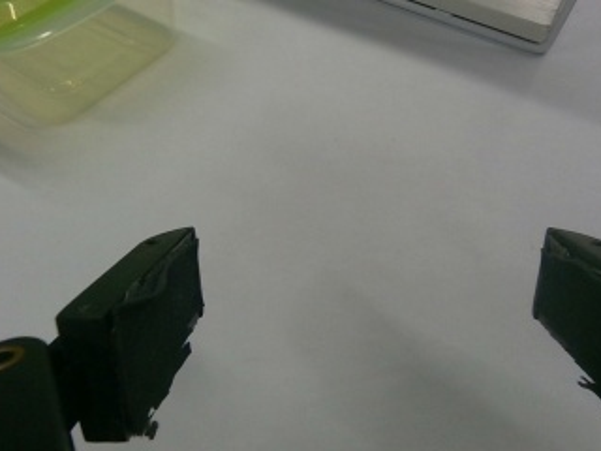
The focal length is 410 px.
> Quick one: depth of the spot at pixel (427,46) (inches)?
~8.5 in
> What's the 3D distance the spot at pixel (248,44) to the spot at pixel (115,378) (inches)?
~7.6 in
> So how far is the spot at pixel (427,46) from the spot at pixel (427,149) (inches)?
~3.0 in
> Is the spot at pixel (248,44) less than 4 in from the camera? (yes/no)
no
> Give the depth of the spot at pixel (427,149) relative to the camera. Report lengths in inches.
~7.0 in
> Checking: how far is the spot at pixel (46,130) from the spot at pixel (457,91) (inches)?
~7.5 in
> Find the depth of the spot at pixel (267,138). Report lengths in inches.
~7.2 in
